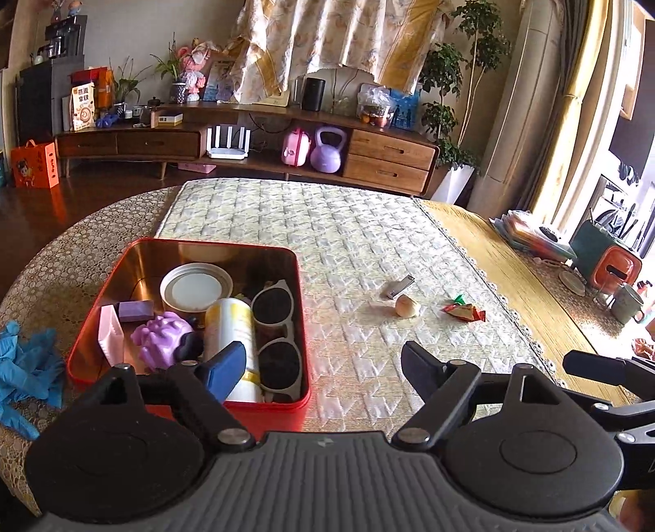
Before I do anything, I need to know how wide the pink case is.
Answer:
Approx. 0.15 meters
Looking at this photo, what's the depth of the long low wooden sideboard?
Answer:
Approx. 1.68 meters
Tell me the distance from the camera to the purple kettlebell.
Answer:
Approx. 1.62 meters
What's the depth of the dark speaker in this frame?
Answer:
Approx. 1.62 meters
